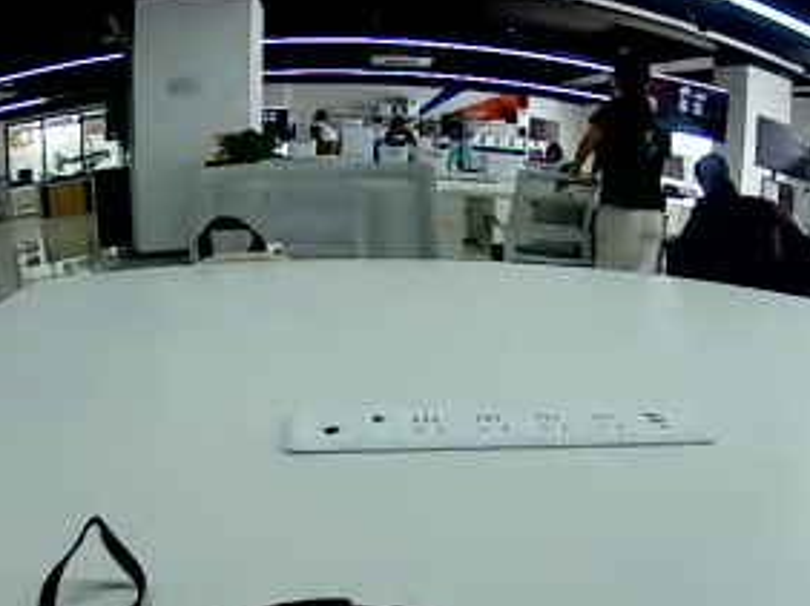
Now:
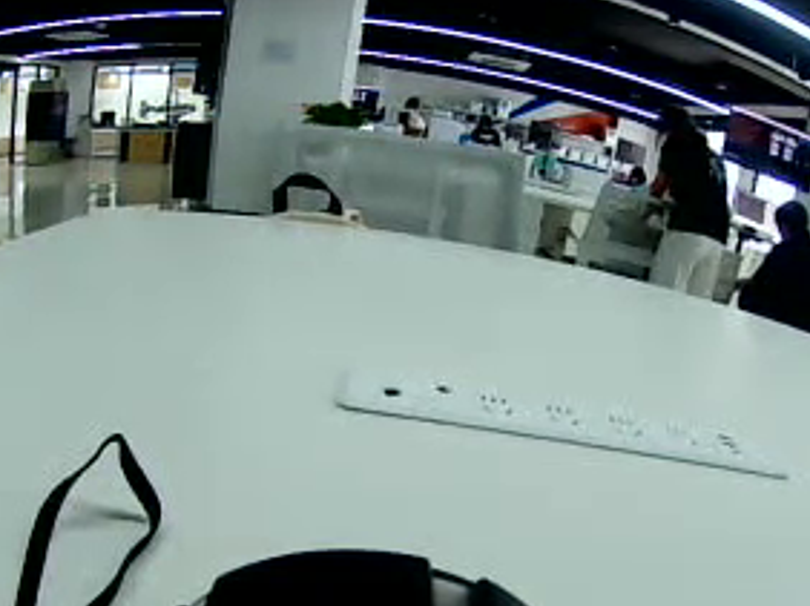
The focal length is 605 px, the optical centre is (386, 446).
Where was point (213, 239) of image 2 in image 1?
[146, 299]
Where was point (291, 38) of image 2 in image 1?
[194, 71]
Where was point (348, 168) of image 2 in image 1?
[267, 197]
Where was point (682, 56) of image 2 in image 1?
[580, 27]
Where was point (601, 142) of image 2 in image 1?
[514, 123]
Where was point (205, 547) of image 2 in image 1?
[187, 603]
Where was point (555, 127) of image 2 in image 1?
[466, 117]
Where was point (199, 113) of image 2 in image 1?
[114, 158]
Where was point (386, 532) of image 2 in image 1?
[340, 567]
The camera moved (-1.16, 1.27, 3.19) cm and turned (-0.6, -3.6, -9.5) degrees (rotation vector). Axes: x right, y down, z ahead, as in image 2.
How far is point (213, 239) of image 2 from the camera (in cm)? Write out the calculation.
Same point in image 1: (146, 299)
Lens distortion: too large to triangulate
Depth by eye: about 66.9 cm
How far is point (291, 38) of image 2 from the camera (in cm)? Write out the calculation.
Same point in image 1: (194, 71)
Lens distortion: too large to triangulate
Depth by eye: about 414.8 cm
